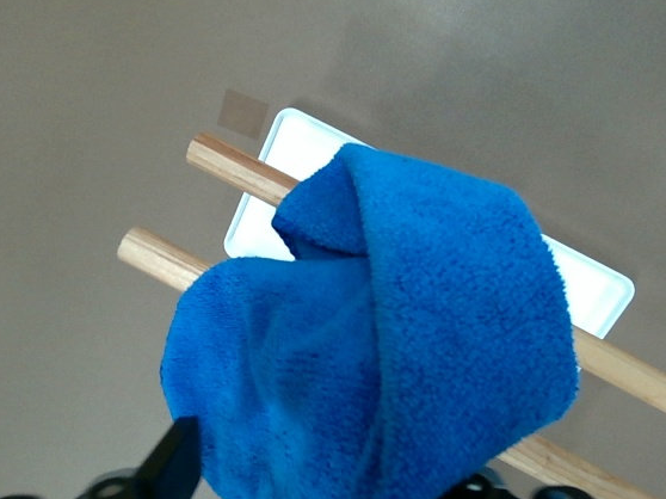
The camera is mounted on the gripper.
Should you shift left or right to be lined up with the towel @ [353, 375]?
=> right
